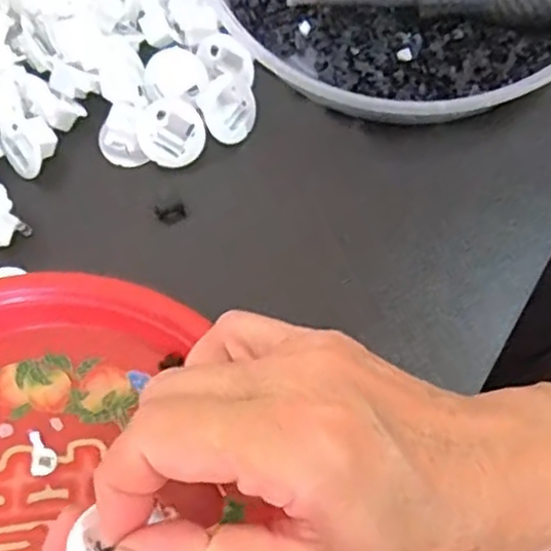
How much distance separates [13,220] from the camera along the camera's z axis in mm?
362

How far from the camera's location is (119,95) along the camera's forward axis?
372 millimetres

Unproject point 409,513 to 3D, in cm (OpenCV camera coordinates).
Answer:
(3.5, 6.1, 17.7)

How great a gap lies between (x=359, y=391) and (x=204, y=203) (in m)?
0.23

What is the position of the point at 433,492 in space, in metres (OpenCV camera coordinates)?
(0.041, 0.057, 0.180)

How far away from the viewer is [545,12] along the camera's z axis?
0.36 meters

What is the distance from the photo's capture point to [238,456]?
0.17 metres

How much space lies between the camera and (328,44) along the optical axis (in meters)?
0.39

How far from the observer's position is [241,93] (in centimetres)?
37.6

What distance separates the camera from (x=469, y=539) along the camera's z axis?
0.604 ft

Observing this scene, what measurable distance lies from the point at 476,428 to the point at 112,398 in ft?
0.63

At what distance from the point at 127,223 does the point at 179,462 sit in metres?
0.24

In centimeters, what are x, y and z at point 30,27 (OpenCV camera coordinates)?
(-12.5, -12.6, 37.8)

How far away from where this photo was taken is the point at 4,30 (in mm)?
368

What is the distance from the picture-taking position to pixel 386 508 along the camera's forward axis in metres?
0.17

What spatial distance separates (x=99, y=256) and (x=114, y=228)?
0.02 m

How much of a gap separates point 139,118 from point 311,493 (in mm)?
251
